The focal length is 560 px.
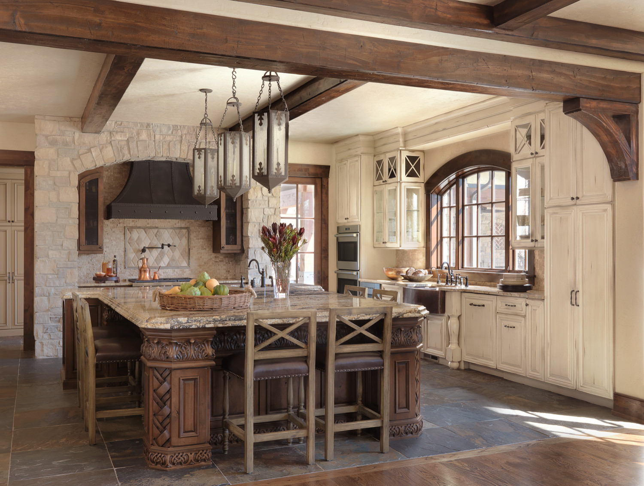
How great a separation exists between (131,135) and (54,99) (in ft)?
3.98

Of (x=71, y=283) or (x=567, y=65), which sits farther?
(x=71, y=283)

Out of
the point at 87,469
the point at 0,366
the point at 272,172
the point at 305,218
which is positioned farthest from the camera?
the point at 305,218

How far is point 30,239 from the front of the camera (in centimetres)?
732

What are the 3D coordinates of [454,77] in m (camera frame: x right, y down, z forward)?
(0.89, -1.11, 3.79)

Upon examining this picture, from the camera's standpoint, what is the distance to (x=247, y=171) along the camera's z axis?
13.9ft

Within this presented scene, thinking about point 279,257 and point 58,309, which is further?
point 58,309

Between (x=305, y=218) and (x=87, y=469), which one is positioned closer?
(x=87, y=469)

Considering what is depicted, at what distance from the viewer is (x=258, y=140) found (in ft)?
12.6

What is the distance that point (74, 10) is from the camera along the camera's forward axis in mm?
2928

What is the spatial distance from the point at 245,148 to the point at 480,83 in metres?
1.75

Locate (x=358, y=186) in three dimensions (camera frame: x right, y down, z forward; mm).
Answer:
(521, -812, 8102)

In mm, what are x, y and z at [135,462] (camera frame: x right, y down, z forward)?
(-1109, 1302, 3342)

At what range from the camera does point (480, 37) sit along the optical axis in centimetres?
389

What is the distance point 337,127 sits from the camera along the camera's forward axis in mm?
7543

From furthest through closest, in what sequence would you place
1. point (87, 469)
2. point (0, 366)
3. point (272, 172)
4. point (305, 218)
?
point (305, 218)
point (0, 366)
point (272, 172)
point (87, 469)

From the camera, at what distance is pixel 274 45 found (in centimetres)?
335

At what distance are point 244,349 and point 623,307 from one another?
2947 mm

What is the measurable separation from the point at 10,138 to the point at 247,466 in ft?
19.4

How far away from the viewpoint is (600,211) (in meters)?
4.57

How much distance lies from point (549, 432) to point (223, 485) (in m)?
2.30

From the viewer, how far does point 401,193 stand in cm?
756

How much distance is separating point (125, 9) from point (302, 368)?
87.1 inches
